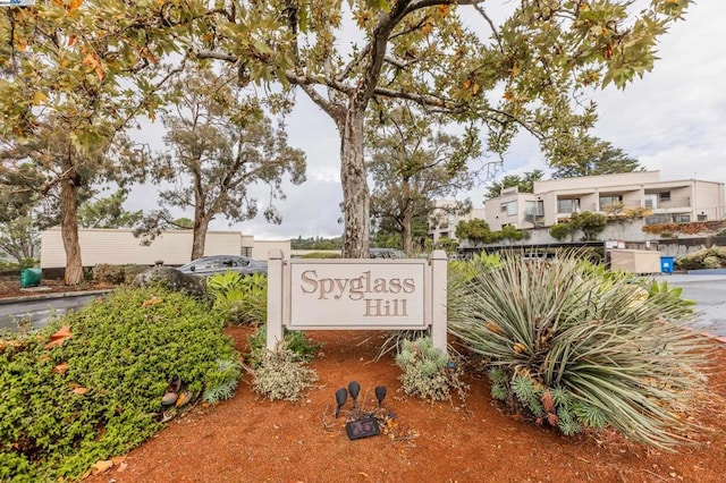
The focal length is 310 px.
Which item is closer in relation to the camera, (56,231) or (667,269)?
(667,269)

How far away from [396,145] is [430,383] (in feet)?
19.3

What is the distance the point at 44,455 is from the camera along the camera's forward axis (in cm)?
188

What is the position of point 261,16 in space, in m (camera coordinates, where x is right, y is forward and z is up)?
(-0.86, 2.64, 1.91)

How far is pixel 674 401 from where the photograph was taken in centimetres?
205

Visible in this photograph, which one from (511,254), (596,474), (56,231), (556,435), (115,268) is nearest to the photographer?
(596,474)

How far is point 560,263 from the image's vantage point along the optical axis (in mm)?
3088

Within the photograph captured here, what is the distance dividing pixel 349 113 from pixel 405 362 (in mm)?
3644

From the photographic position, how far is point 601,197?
29.5 metres

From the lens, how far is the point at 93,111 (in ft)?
10.2

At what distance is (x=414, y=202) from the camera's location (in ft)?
68.3

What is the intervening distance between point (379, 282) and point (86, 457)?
242 cm

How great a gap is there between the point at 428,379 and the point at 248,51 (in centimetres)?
303

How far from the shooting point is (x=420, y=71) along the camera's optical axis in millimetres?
5934

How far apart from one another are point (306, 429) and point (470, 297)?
1980mm

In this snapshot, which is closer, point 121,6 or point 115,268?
point 121,6

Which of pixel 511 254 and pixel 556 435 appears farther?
pixel 511 254

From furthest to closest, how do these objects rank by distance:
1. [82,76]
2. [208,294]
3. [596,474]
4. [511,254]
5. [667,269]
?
[667,269]
[208,294]
[511,254]
[82,76]
[596,474]

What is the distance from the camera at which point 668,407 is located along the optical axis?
2219 millimetres

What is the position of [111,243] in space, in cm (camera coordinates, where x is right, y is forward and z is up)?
(-1676, 2081, -11)

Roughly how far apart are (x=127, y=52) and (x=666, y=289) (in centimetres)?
581

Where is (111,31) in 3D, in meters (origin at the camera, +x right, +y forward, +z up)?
(-1.99, 2.47, 1.67)

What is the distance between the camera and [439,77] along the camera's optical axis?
5613mm
